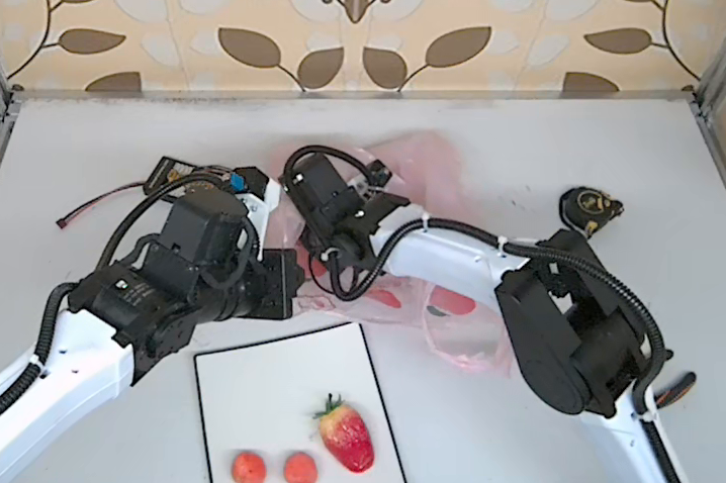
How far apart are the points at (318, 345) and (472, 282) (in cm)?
34.5
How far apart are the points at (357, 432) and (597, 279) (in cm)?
34.7
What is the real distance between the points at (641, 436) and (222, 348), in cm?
50.6
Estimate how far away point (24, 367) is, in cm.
50.9
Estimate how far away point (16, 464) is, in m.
0.480
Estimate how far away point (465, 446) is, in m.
0.869
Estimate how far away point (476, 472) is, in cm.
84.3
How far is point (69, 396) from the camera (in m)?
0.498
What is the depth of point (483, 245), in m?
0.654
